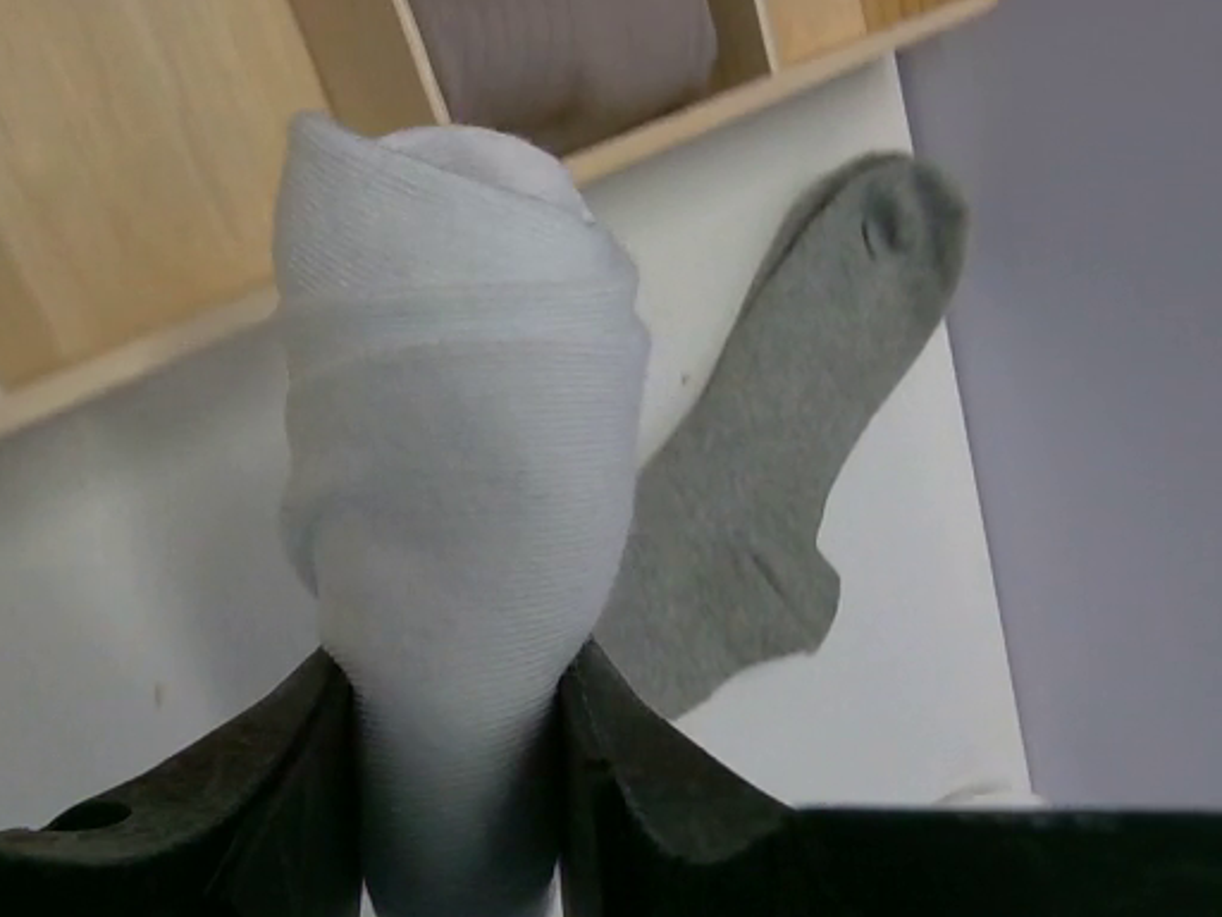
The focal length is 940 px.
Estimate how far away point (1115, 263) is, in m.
0.330
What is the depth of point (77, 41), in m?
0.208
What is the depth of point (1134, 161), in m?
0.310
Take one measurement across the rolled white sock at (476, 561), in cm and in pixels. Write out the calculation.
Real span ≈ 4.2 cm
Edge pixels: (289, 561), (619, 561)
Apparent span = 619 - 289 = 330 px
